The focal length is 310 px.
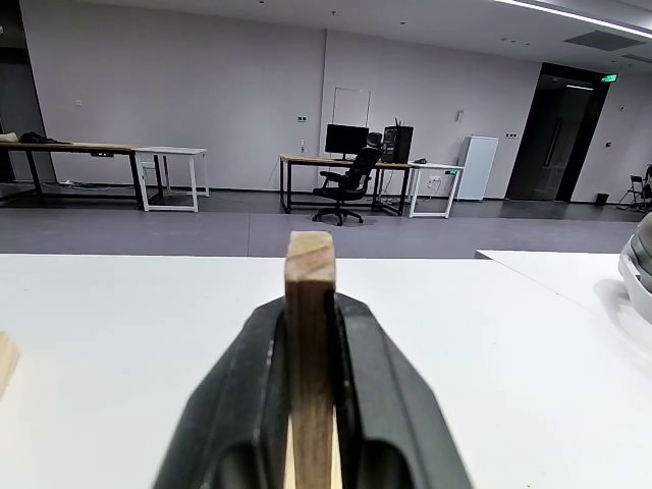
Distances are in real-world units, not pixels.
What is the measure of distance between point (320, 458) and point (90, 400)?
0.17 meters

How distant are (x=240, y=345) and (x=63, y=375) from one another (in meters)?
0.21

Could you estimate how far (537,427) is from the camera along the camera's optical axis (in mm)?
194

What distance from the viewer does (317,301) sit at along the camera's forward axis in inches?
3.05

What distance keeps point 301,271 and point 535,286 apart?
1.332ft

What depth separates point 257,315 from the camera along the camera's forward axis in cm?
7.9

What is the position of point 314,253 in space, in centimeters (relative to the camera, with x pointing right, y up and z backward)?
(-0.2, 0.5, -8.8)

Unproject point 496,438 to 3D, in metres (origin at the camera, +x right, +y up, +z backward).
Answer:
(0.105, -0.101, -0.186)

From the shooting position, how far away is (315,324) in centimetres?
7.9

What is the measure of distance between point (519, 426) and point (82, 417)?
262 millimetres

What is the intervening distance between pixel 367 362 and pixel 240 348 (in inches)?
1.07

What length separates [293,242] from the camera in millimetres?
94

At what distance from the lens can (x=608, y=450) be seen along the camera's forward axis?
17.9 cm

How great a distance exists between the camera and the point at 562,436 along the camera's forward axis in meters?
0.19

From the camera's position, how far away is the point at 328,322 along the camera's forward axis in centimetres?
7.7

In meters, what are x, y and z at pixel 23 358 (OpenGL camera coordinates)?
(-0.206, -0.060, -0.211)

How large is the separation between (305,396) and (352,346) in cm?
3.0

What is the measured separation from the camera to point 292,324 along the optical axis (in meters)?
0.08
